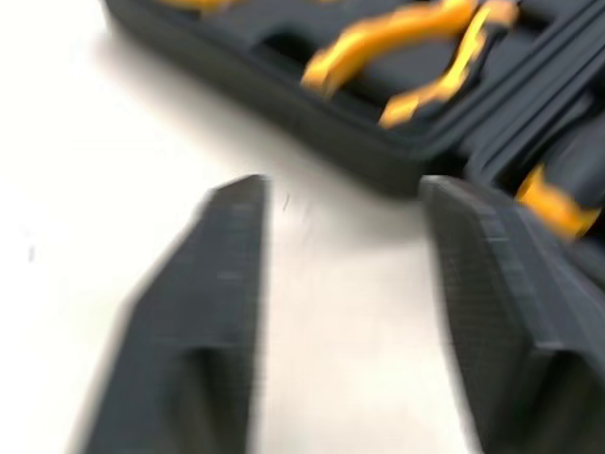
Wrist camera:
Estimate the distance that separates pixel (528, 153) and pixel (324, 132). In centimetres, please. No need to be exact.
approximately 7 cm
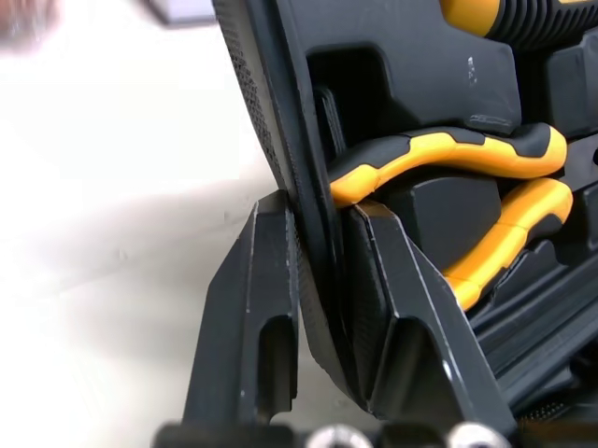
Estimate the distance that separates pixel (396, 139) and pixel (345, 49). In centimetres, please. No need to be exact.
approximately 2 cm
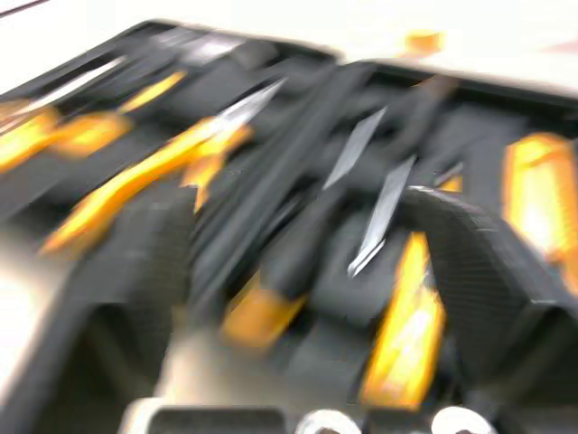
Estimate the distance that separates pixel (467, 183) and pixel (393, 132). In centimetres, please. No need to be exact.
approximately 6 cm
